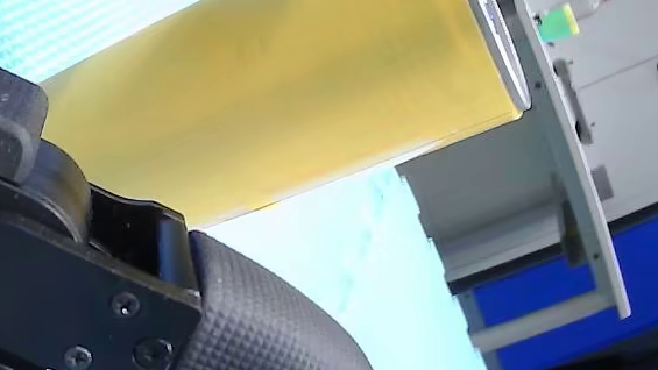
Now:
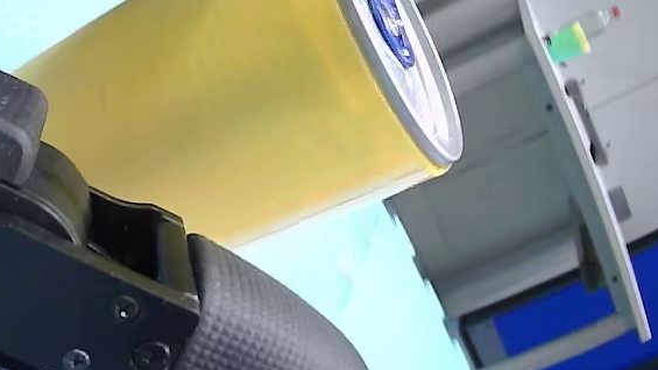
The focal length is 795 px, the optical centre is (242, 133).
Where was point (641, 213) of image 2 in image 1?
[622, 193]
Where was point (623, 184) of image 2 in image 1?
[606, 163]
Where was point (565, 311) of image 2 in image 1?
[545, 286]
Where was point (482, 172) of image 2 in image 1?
[468, 145]
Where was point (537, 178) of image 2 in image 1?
[522, 154]
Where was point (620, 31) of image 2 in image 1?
[609, 16]
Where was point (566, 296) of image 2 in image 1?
[547, 271]
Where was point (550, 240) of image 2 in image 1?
[532, 215]
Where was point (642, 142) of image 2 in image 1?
[626, 124]
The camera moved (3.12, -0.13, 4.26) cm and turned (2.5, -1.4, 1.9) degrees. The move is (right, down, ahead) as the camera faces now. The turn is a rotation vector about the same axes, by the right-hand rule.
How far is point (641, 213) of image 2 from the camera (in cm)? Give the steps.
Same point in image 1: (622, 193)
Lens distortion: too large to triangulate
Estimated depth ≈ 209.8 cm
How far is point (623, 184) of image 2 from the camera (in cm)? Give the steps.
Same point in image 1: (606, 163)
Lens distortion: too large to triangulate
Estimated depth ≈ 209.9 cm
